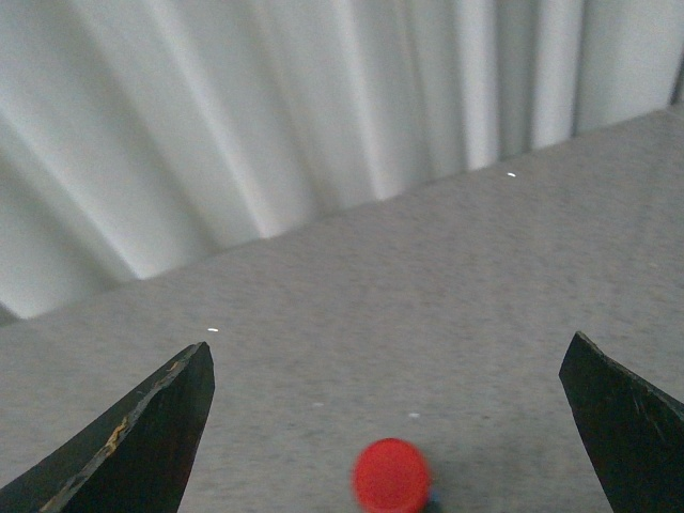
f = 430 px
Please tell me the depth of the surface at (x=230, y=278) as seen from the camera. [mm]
Roughly 480 millimetres
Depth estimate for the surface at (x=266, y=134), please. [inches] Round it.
Roughly 17 inches
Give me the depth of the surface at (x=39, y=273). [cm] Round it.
Roughly 50 centimetres
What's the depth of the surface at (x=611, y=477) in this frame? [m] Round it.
Roughly 0.08 metres
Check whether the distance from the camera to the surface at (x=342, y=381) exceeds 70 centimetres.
No
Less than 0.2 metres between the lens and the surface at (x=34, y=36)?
No
